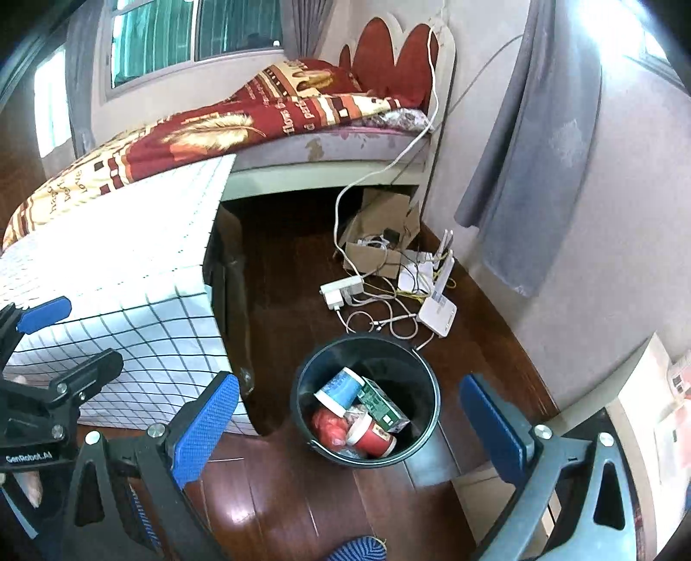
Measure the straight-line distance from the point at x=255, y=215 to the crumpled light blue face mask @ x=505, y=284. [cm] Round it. There isn't a crumpled light blue face mask in this view.
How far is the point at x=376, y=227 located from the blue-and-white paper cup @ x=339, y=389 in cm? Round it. 78 cm
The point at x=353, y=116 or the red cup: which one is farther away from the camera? The point at x=353, y=116
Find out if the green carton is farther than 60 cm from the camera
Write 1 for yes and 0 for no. 0
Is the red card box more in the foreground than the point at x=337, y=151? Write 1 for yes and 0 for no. I don't see any red card box in this image.
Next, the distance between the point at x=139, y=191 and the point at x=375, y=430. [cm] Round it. 79 cm
